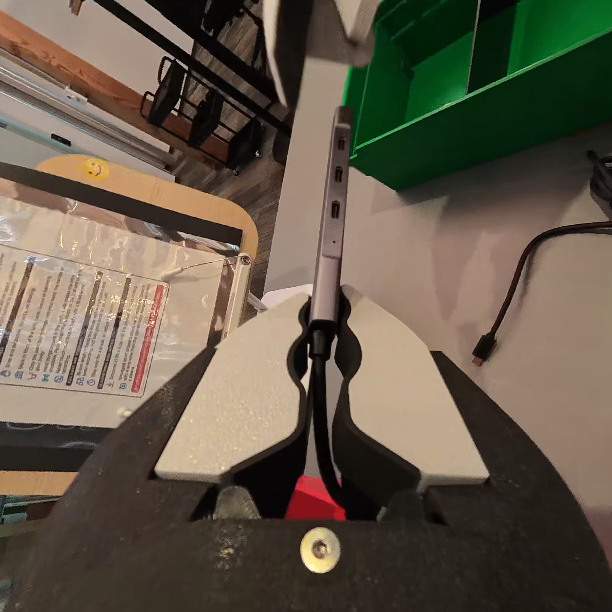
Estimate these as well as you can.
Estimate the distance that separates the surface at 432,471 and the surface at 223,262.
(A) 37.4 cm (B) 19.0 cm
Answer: A
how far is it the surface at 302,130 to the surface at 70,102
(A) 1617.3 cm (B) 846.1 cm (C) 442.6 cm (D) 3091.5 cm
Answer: C
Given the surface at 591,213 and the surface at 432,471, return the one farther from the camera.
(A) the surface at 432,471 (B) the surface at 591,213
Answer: B
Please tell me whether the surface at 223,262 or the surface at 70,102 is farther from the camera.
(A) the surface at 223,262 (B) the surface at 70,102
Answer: B
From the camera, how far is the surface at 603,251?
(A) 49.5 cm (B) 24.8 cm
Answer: B
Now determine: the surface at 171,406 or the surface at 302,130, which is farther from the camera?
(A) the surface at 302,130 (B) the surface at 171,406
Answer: A
